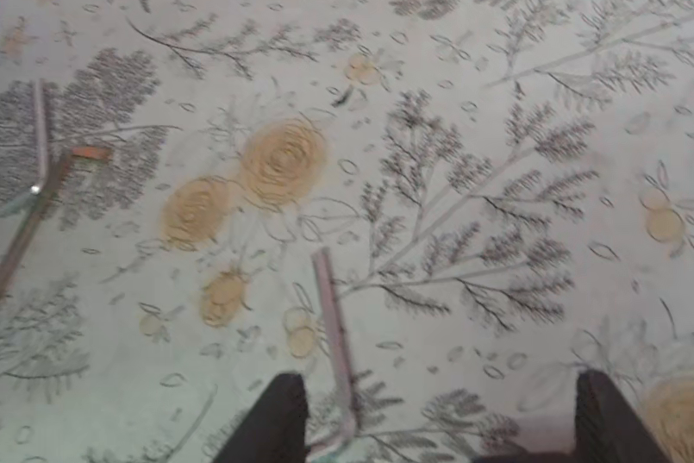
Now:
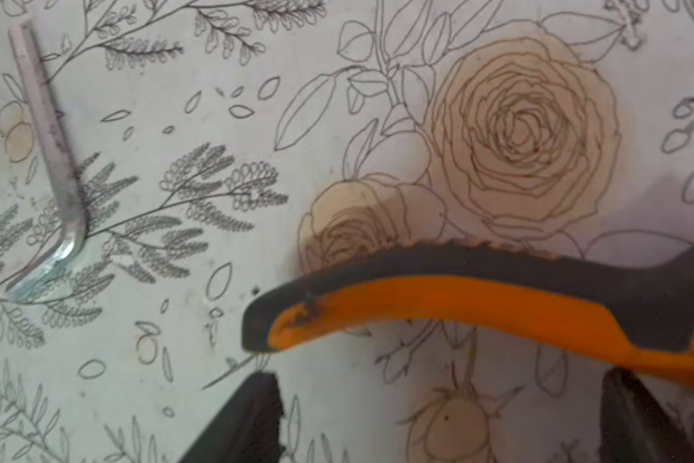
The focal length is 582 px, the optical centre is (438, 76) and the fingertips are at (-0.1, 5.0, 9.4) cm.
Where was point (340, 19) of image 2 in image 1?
[575, 326]
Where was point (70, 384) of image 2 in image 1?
out of view
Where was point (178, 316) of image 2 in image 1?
out of view
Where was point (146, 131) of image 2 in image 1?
[414, 365]
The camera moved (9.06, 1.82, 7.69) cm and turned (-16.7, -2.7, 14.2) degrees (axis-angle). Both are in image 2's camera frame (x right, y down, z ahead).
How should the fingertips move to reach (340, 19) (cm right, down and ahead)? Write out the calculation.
Same point in image 1: (575, 326)
Lens distortion: small
Corrected for the turn = (575, 326) rotated by (16.7, 2.7, -14.2) degrees = (628, 105)
Shift in x = 628 - 340 = 288 px
Pixels from centre = 628 - 438 = 190 px
Depth = (focal length * move right - pixels from centre * move ahead) / shift = (582 * 9.06 - 190 * 7.69) / 288 = (5272.92 - 1461.1) / 288 = 3811.82 / 288 = 13.2 cm
Right of the camera = (x - centre x) * depth / focal length = (340 - 438) * 13.2 / 582 = -2.2 cm
Down from the camera = (y - centre y) * depth / focal length = (19 - 76) * 13.2 / 582 = -1.3 cm
Offset = (right, down, depth) - fingertips = (-2.2, -1.3, 13.2) - (-0.1, 5.0, 9.4) = (-2.1, -6.3, 3.8) cm
Would closing now pinch that exact spot? no
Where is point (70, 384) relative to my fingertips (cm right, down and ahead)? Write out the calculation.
Same point in image 1: out of view, so can't triangulate
Estimated depth: about 13.9 cm
Right of the camera: about -8.8 cm
Down from the camera: about 6.9 cm
Offset = (right, down, depth) - fingertips = (-8.8, 6.9, 13.9) - (-0.1, 5.0, 9.4) = (-8.7, 1.9, 4.5) cm
Would closing now pinch that exact spot? no
